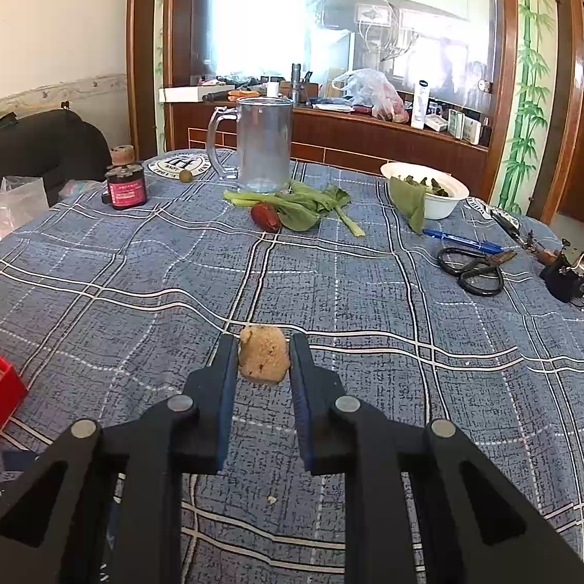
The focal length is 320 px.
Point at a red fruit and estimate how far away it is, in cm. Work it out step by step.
Location: (266, 217)
Endpoints: (253, 205), (279, 230)
Span in pixels = √((279 - 253)² + (230 - 205)²) = 36 px
Physical span ≈ 4.5 cm
Depth = focal length · physical span / span in pixels = 320 · 4.5 / 36 = 40.0 cm
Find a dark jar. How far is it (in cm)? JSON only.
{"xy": [126, 186], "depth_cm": 41.0}
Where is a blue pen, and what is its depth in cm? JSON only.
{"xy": [462, 237], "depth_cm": 39.0}
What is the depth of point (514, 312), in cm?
25.9
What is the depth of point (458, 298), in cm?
28.2
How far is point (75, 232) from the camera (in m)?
0.360
